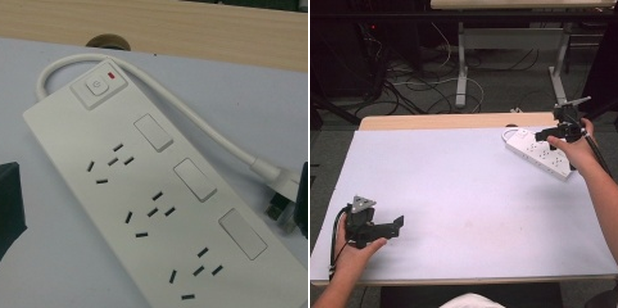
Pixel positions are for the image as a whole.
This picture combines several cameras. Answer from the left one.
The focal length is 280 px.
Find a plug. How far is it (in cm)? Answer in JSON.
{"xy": [276, 186], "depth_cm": 17.7}
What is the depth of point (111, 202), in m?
0.183
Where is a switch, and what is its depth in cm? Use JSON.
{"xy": [98, 85], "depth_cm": 21.4}
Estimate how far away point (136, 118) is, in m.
0.204
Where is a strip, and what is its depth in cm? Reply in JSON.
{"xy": [162, 198], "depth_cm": 18.1}
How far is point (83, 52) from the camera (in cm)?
26.0
